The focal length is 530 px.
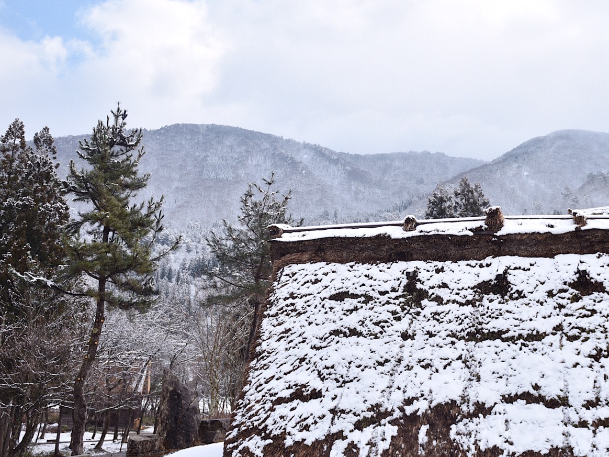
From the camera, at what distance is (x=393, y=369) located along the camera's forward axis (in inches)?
351

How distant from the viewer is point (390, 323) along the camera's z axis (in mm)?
9521

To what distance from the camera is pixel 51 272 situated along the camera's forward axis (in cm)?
1996

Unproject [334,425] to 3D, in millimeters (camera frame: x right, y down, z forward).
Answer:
(513, 3184, 8740)

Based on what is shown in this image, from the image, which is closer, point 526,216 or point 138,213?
point 526,216

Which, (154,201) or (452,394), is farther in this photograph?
(154,201)

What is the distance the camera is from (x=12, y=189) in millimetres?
20632

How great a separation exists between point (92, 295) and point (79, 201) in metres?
4.02

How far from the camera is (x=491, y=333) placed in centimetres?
869

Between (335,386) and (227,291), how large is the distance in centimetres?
1863

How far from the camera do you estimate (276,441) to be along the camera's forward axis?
911 centimetres

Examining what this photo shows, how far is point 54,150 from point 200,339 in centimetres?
1315

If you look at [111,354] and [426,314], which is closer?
[426,314]

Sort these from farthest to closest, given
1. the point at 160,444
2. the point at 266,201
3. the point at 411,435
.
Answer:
the point at 266,201 → the point at 160,444 → the point at 411,435

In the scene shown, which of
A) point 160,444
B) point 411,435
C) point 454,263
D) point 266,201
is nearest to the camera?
point 411,435

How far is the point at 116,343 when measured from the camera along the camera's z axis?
26516mm

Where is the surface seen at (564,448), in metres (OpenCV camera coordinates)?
(3.69, 3.13, 7.21)

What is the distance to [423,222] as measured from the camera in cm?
1078

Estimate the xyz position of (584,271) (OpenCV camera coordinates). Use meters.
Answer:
(4.87, 0.77, 8.70)

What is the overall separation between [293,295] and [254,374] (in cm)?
164

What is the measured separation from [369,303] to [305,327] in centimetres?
130

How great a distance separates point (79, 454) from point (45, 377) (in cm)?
326

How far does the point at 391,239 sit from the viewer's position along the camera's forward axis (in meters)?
10.5
